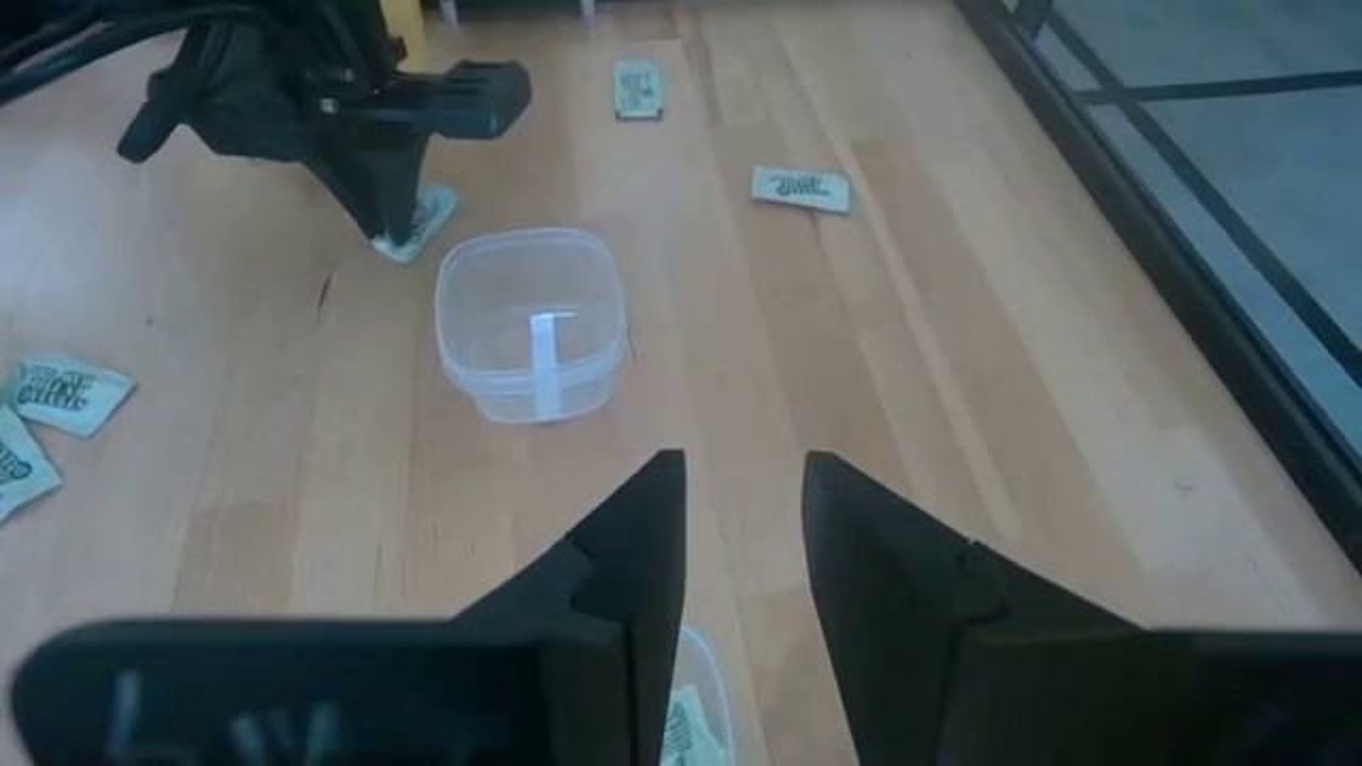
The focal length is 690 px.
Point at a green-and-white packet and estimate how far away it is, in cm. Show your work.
Location: (64, 392)
Edge pixels: (56, 426), (79, 359)
Span in pixels = sqrt((79 - 56)**2 + (426 - 359)**2) = 71 px
Real span ~ 3.6 cm
Depth = focal length * real span / span in pixels = 690 * 3.6 / 71 = 35.0 cm
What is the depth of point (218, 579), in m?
0.29
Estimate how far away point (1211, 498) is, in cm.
33.1
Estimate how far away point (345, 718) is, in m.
0.04
